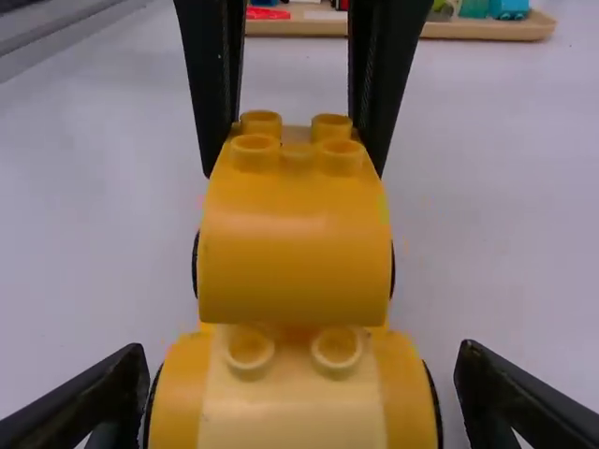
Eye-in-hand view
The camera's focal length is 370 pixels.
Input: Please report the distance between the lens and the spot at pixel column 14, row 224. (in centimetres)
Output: 16.1 centimetres
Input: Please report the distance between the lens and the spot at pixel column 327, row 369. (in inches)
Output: 2.5 inches
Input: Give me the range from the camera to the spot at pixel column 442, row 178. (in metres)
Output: 0.185 metres
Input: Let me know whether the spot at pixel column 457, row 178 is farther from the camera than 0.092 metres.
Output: yes
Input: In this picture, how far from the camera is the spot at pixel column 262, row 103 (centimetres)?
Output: 25.7 centimetres
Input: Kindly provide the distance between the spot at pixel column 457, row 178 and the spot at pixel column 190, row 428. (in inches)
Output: 6.6 inches
